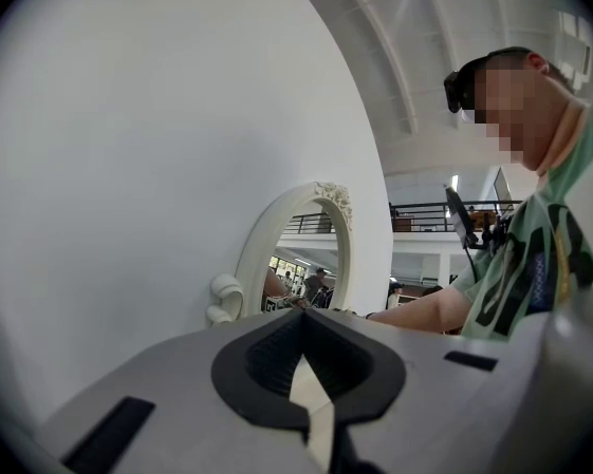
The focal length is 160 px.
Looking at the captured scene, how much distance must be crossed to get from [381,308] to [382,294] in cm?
17.3

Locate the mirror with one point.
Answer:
[295,267]

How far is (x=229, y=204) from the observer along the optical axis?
321 mm

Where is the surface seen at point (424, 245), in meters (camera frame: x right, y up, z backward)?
(2.893, -0.218, -3.027)

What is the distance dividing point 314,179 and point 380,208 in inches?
42.00

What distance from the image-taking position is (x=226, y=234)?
0.318 m

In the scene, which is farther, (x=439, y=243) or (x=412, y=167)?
(x=412, y=167)

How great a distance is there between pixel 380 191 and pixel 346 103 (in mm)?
851

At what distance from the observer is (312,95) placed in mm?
532

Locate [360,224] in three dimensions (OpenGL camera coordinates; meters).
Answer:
(0.378, 0.073, -0.892)

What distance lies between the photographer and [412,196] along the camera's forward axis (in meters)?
5.014

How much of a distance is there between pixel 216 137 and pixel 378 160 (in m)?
1.666

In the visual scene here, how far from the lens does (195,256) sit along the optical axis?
0.273m

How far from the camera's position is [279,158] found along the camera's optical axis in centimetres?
41.5

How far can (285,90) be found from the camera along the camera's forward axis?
0.419 metres

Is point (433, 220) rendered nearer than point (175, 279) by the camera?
No

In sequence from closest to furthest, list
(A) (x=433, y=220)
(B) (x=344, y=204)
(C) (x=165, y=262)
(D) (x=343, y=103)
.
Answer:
(C) (x=165, y=262), (B) (x=344, y=204), (D) (x=343, y=103), (A) (x=433, y=220)

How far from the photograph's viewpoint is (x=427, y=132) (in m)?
3.514
